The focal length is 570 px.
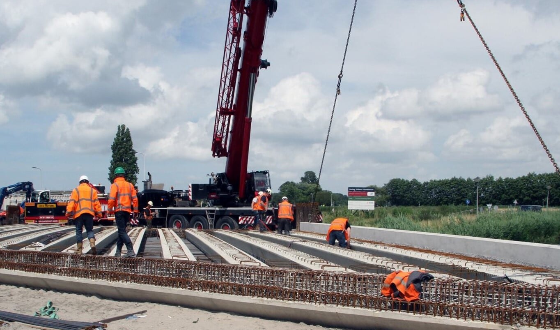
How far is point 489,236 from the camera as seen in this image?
23279 millimetres

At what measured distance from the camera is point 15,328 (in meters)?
7.32

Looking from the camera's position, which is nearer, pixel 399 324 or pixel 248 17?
pixel 399 324

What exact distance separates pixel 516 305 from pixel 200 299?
412 cm

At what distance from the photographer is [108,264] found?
30.6 feet

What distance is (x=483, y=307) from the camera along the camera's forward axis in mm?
6135

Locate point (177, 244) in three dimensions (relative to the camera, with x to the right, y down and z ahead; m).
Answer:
(-2.60, 2.02, 14.45)

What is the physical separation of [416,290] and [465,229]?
1683cm

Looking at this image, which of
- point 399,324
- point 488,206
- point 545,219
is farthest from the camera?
point 488,206

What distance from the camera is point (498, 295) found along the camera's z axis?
20.2 ft

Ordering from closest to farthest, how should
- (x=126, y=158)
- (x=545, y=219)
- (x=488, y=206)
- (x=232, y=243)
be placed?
(x=232, y=243), (x=545, y=219), (x=488, y=206), (x=126, y=158)

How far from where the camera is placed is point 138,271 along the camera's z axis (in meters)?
8.98

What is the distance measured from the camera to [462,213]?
1076 inches

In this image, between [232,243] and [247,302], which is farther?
[232,243]

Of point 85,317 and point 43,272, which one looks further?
point 43,272

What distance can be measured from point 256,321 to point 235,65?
618 inches

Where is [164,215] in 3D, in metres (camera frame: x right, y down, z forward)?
(-5.39, 2.34, 26.53)

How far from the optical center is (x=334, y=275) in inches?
283

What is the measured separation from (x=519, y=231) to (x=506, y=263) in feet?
52.1

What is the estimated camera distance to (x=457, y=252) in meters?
13.2

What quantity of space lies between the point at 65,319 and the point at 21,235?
383 inches

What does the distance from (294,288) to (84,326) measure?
106 inches

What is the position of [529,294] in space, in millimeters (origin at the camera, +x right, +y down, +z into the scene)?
(2567, 1329, 5997)
